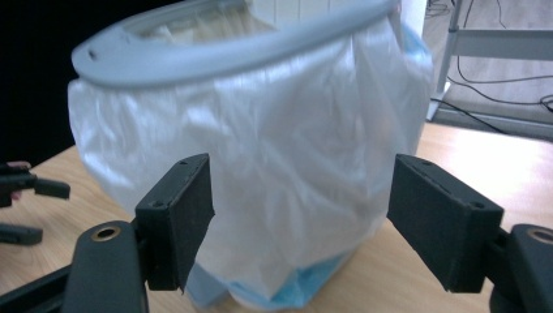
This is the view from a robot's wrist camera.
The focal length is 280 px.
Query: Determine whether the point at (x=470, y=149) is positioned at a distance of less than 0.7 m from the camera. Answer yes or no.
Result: yes
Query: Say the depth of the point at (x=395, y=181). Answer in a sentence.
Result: The distance from the camera to the point at (x=395, y=181) is 0.095 m.
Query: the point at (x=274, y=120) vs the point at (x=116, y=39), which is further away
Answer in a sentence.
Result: Of the point at (x=274, y=120) and the point at (x=116, y=39), the more distant from the viewpoint is the point at (x=116, y=39).
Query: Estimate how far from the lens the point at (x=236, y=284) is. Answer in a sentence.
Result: In this image, the depth of the point at (x=236, y=284) is roughly 0.218 m.
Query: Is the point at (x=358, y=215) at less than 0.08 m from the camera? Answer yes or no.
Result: no
